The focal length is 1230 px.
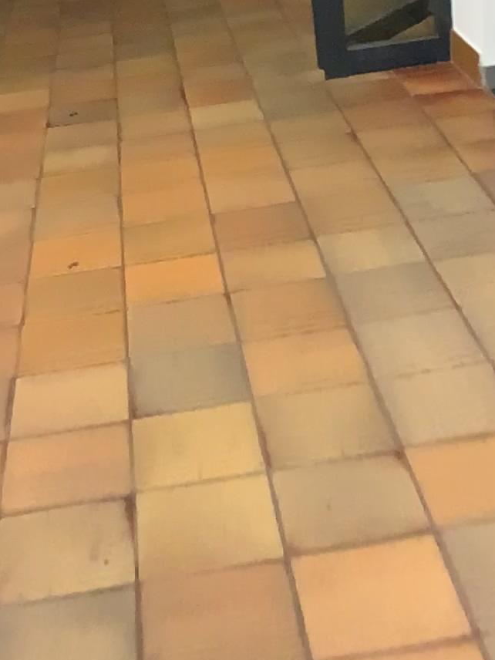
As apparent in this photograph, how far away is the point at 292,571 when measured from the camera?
6.82ft

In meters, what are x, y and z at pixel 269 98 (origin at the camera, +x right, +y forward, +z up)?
(0.08, 4.23, 0.81)

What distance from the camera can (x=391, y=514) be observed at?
7.16 feet

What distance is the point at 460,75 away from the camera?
4.23 m

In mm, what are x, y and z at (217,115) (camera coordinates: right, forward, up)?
(-103, 4124, 729)

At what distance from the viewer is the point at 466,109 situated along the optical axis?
3925 millimetres

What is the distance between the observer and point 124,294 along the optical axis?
3.03 meters

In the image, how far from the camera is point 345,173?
3.57m

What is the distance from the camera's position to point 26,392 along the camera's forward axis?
8.73ft

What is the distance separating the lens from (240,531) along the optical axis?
7.18 ft

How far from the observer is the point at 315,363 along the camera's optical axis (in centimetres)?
265

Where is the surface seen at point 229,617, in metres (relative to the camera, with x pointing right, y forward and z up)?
(-0.03, 2.00, -0.45)
